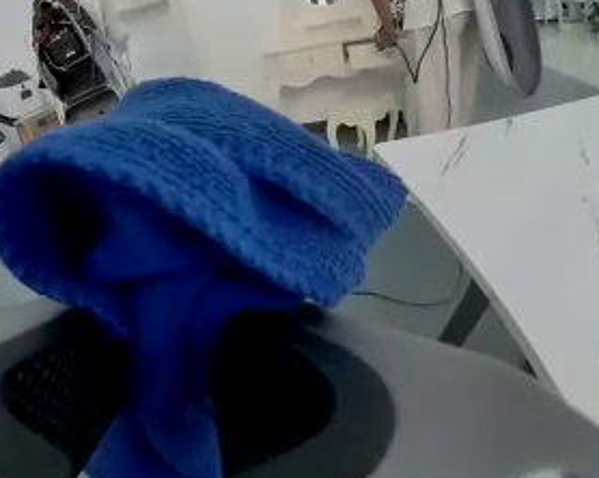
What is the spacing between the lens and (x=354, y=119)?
5.403 feet

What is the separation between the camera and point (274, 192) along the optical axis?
76 millimetres

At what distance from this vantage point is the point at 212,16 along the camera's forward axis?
179.0 cm

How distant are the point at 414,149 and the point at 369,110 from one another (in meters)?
1.186

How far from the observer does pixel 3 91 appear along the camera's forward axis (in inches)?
59.49

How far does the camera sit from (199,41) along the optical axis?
1.901 meters

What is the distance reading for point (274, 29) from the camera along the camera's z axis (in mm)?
1888

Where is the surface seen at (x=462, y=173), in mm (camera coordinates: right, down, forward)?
(241, -83, 484)

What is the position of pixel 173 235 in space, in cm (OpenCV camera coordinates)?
(-2.9, 0.0, 7.3)

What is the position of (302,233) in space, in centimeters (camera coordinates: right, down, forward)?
(0.1, -0.1, 8.2)

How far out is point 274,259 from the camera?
0.255 ft

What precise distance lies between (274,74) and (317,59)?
263 millimetres

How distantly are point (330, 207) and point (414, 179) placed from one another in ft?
1.438

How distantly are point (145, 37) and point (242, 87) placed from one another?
32.15 inches

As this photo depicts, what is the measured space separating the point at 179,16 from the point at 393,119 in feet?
5.047

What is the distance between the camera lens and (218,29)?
1.856 meters

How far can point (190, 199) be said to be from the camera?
0.065 metres
